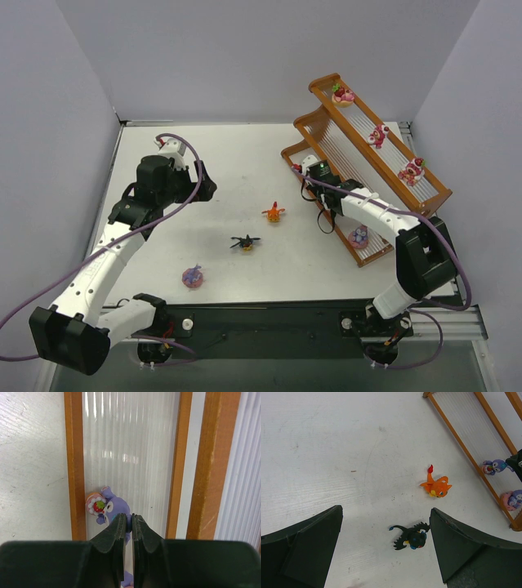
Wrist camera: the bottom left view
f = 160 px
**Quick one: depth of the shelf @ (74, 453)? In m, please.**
About 0.174 m.

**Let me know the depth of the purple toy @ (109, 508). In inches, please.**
About 7.2 in.

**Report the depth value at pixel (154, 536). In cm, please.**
About 8.9 cm.

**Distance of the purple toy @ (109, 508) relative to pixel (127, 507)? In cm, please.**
About 2.0 cm.

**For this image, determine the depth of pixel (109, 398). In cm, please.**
About 20.1 cm.

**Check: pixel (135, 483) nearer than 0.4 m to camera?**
Yes.

